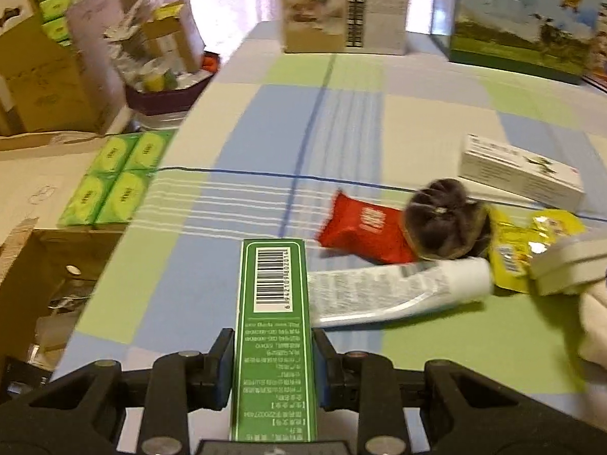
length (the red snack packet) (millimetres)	55
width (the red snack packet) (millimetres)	37
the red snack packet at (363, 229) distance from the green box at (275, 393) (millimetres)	146
